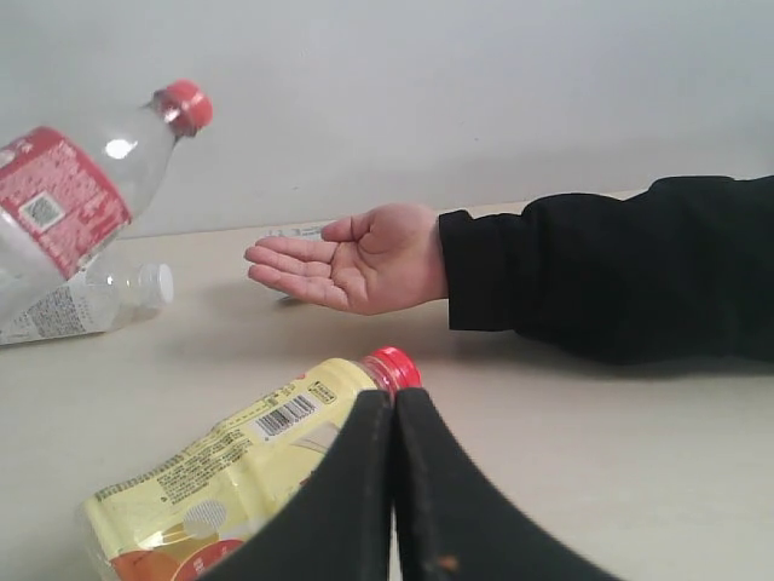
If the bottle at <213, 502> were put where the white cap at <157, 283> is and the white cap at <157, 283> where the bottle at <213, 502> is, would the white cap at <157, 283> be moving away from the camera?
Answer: no
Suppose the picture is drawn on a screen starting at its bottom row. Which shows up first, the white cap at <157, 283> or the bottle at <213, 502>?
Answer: the bottle
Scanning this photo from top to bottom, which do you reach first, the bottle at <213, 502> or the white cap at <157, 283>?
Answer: the white cap
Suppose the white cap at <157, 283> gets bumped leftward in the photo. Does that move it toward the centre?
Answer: no
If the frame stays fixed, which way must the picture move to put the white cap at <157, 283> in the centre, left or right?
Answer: right
